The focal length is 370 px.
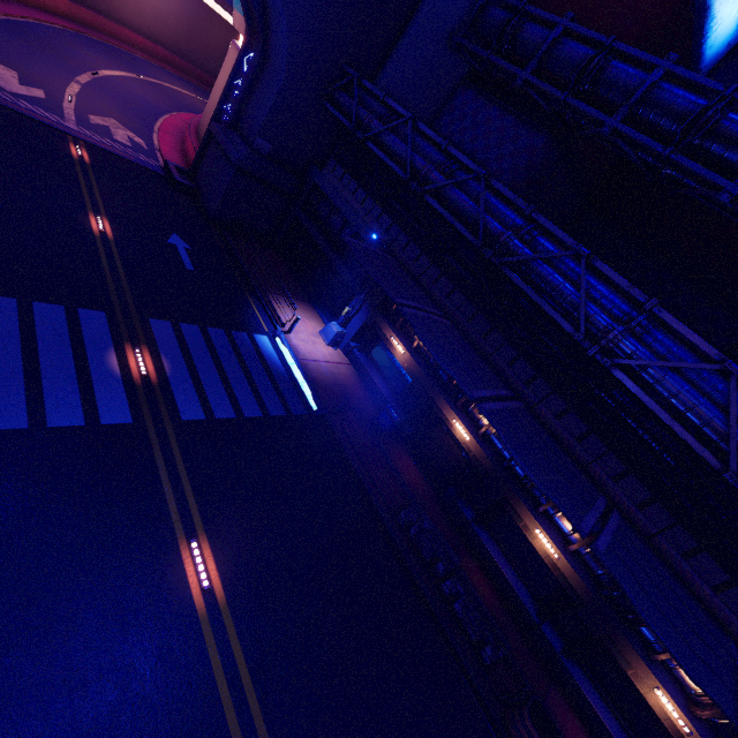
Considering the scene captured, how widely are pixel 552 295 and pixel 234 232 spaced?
60.4 ft

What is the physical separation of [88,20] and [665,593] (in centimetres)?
5590

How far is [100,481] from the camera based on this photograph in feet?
28.3

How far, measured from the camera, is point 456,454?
1636cm

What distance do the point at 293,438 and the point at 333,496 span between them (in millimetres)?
2526

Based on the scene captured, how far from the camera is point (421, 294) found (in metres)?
15.5

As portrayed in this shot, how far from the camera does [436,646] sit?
11109 millimetres

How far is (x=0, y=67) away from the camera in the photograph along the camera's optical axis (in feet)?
63.1

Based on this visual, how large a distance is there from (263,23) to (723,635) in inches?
1175

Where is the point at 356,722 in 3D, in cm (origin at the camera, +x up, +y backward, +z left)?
(-807, -842, 28)

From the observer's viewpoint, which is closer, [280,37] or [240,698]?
[240,698]

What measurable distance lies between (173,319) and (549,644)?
17973 millimetres

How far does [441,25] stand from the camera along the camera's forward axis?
1909cm

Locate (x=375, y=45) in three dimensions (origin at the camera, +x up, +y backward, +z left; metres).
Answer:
(17.16, -19.58, -0.34)

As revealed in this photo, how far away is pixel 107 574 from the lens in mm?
7516

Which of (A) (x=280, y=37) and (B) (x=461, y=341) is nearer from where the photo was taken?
(B) (x=461, y=341)

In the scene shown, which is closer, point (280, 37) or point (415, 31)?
point (280, 37)

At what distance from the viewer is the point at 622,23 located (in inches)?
641

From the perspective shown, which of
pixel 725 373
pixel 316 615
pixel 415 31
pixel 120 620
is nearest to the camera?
pixel 120 620

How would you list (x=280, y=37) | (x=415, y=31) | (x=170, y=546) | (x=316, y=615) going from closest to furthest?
1. (x=170, y=546)
2. (x=316, y=615)
3. (x=280, y=37)
4. (x=415, y=31)

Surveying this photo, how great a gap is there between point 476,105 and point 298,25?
9569 mm

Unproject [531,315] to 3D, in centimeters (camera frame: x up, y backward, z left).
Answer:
(206, -1416, -622)

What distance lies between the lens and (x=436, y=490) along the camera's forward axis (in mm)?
16406
